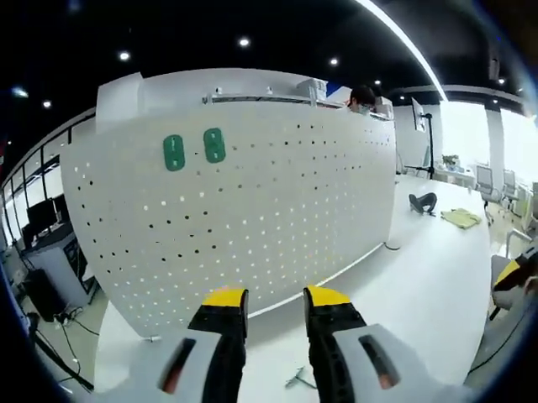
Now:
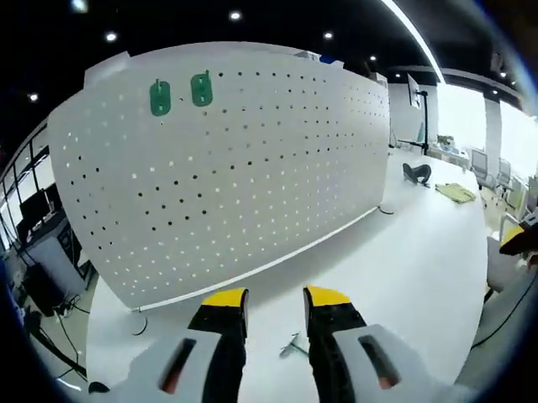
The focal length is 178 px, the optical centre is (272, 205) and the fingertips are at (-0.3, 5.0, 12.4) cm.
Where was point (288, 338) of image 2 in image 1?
[293, 372]
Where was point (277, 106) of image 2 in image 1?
[287, 157]
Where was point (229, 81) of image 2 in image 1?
[240, 136]
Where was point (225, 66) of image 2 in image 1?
[237, 121]
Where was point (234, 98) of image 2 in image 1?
[246, 154]
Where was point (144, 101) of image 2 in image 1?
[158, 153]
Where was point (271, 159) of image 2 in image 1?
[279, 203]
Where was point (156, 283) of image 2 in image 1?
[164, 310]
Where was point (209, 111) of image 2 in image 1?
[222, 167]
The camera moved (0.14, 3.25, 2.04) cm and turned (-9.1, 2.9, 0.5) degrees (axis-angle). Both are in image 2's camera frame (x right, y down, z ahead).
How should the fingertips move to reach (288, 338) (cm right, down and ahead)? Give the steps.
In image 1: (293, 372)
Lens distortion: too large to triangulate
Estimated depth ≈ 19.7 cm
Right of the camera ≈ 2.2 cm
Down from the camera ≈ 18.7 cm
From the fingertips = (right, down, depth) - fingertips = (2.2, 18.7, 19.7) - (-0.3, 5.0, 12.4) = (2.5, 13.7, 7.3) cm
Would the fingertips close on that exact spot? no
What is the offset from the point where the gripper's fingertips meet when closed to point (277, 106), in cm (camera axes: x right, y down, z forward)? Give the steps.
In image 1: (287, 157)
Lens distortion: too large to triangulate
Estimated depth ≈ 22.8 cm
Right of the camera ≈ 0.7 cm
Down from the camera ≈ -14.3 cm
From the fingertips = (right, down, depth) - fingertips = (0.7, -14.3, 22.8) - (-0.3, 5.0, 12.4) = (1.0, -19.3, 10.4) cm
Would the fingertips close on that exact spot? no
